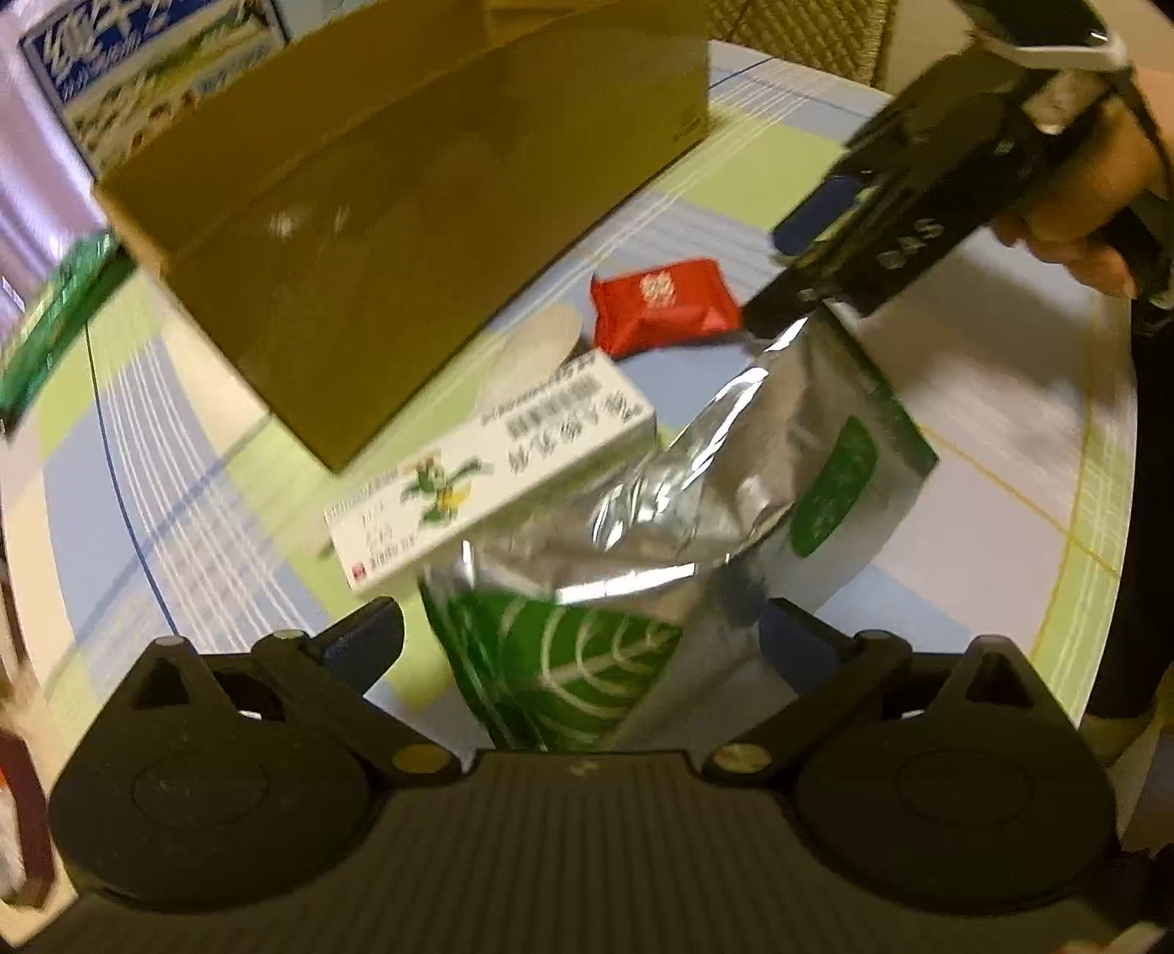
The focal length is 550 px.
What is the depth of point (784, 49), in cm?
69.3
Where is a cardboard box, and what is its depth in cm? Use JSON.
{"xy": [348, 210], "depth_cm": 15.9}
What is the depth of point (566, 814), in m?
0.051
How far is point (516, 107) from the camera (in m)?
0.190
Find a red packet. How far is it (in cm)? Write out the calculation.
Pixel: (682, 303)
Edges: (596, 319), (731, 296)
Apparent span = √((731 - 596)² + (319 - 296)²) = 137 px
Actual span ≈ 6.2 cm
Distance from the camera = focal length × actual span / apparent span = 550 × 6.2 / 137 = 24.9 cm
